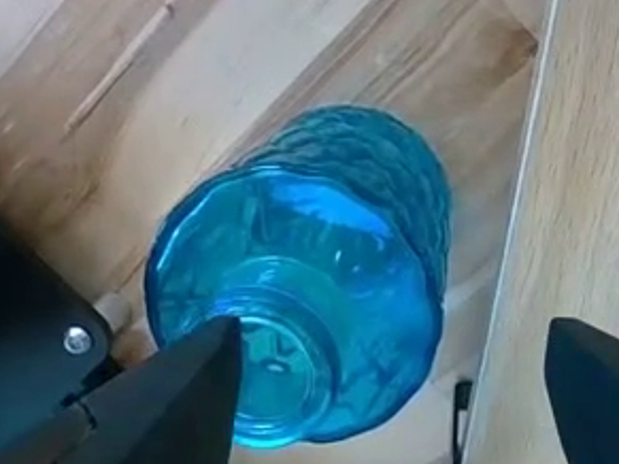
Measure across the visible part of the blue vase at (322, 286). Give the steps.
Real span ≈ 5.8 cm
Edge pixels: (236, 163), (405, 406)
Span in pixels = sqrt((405 - 236)^2 + (406 - 163)^2) = 296 px
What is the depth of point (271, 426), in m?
0.120
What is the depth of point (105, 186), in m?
0.234
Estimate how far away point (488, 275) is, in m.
0.220
